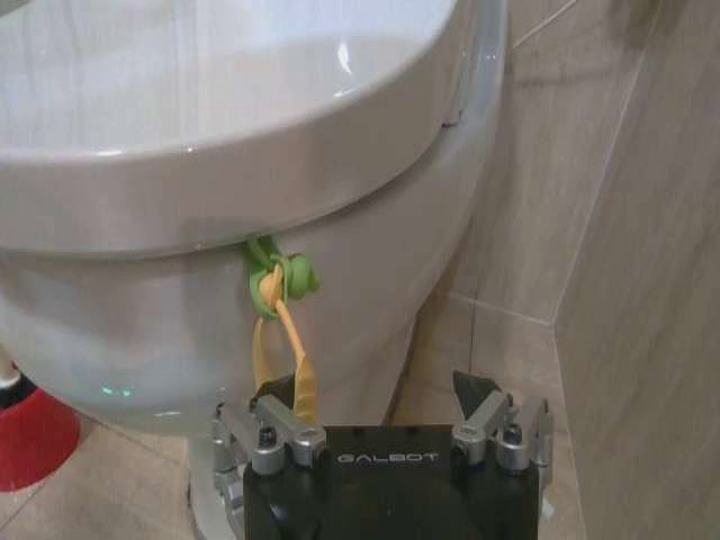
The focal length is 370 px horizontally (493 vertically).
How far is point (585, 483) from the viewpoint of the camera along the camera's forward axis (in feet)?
1.777

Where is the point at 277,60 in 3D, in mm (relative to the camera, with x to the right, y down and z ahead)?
(-54, -100, 228)

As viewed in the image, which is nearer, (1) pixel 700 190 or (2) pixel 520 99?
(1) pixel 700 190

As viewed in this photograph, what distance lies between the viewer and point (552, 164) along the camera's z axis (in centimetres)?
73.5

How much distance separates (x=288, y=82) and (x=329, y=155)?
0.041 metres

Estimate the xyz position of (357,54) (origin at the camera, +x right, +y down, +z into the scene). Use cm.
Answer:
(-0.4, -10.6, 23.4)

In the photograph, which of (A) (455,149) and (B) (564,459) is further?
(B) (564,459)

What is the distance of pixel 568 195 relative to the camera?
2.438 ft

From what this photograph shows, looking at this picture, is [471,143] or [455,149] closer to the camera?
[455,149]

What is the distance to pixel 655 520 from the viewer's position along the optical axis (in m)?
0.388

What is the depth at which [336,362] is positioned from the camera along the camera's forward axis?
0.275m

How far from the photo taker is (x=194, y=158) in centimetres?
16.4

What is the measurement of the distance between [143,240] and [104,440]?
53.4 cm

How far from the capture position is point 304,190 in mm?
198

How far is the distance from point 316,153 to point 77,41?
7.78 inches

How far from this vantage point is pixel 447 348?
2.591 ft

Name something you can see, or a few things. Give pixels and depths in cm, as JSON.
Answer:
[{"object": "green fitting", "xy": [298, 275], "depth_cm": 20.6}]

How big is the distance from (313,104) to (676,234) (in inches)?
19.75
